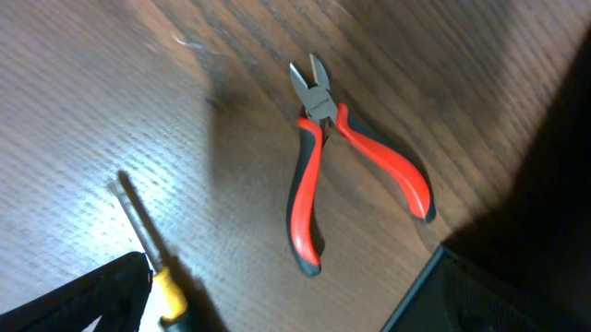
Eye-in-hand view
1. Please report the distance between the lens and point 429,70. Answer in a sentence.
It's 15.3 centimeters away.
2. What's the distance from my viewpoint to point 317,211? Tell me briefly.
16.0 centimeters from the camera.
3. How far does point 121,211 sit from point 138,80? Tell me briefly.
Estimated: 6.3 centimeters.
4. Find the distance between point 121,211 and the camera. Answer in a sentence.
The depth is 14.3 centimeters.
